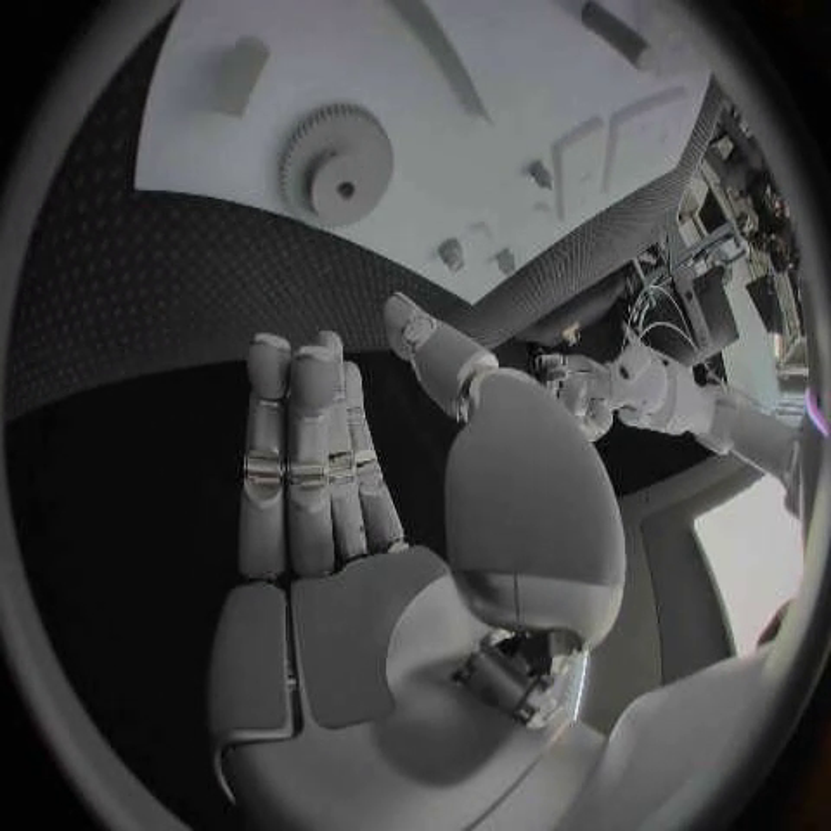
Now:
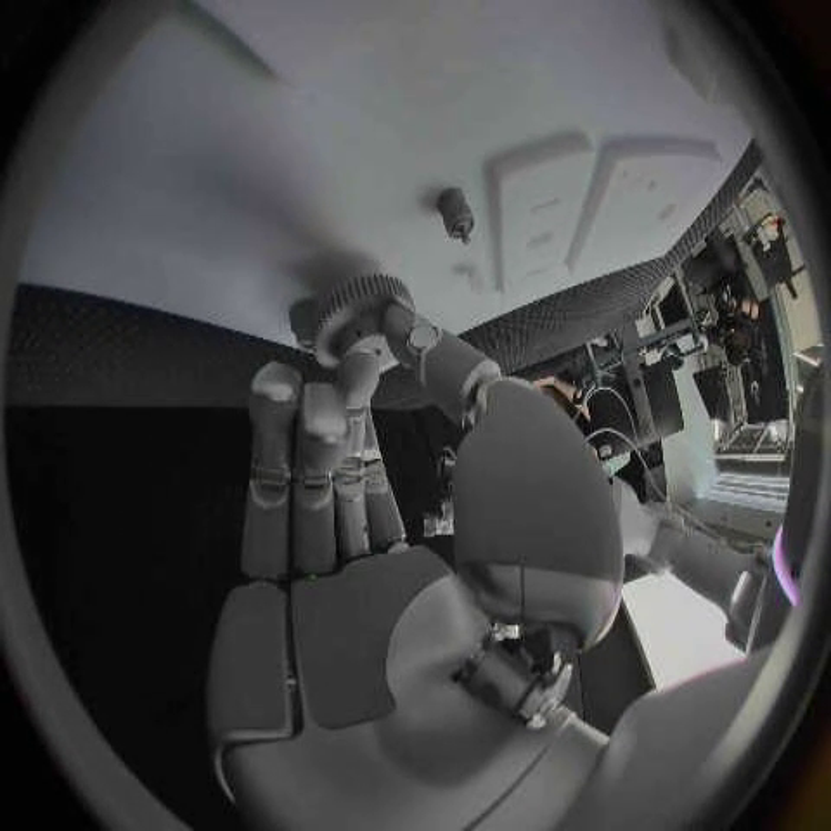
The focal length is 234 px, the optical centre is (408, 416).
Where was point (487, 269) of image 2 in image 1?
[553, 204]
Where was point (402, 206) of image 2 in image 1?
[513, 174]
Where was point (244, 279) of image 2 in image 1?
[422, 222]
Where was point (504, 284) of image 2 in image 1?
[565, 214]
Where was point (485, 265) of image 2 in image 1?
[552, 202]
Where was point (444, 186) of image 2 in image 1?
[533, 160]
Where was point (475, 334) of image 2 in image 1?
[542, 260]
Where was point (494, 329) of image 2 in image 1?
[555, 255]
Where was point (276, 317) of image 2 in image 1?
[428, 252]
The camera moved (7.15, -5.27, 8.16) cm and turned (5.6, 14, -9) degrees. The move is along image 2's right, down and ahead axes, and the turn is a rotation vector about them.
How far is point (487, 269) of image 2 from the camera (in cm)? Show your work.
Same point in image 1: (553, 204)
Lens distortion: too large to triangulate
Depth by eye ≈ 14.9 cm
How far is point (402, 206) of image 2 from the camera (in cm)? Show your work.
Same point in image 1: (513, 174)
Lens distortion: too large to triangulate
Depth by eye ≈ 9.0 cm
